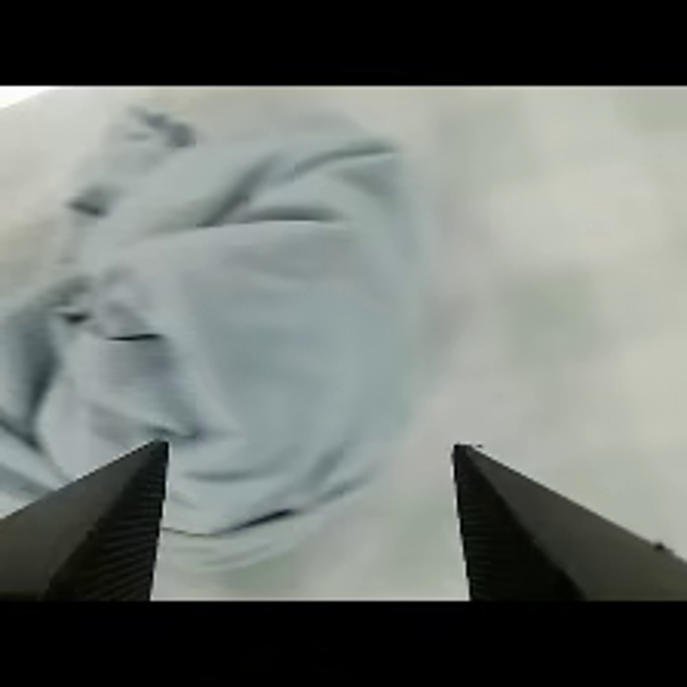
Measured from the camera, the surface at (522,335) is 31.3 cm away.
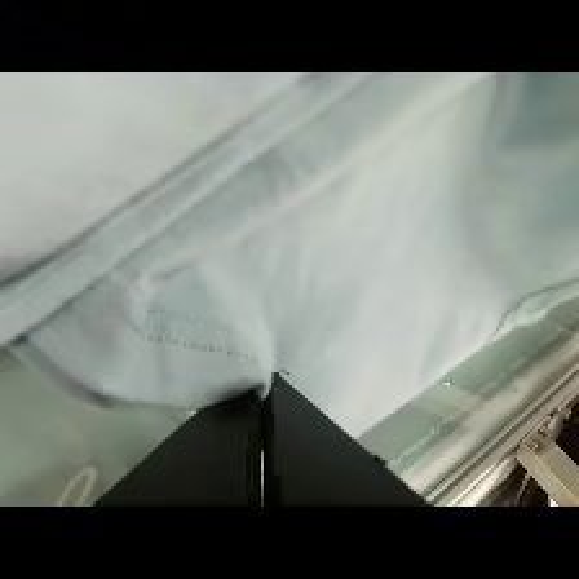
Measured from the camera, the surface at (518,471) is 52.5 cm away.
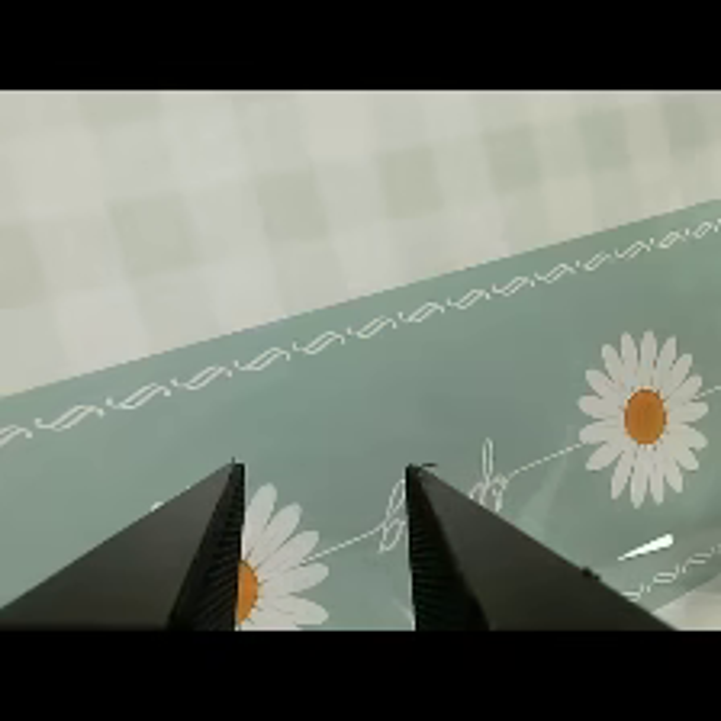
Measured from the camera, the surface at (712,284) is 56.3 cm away.
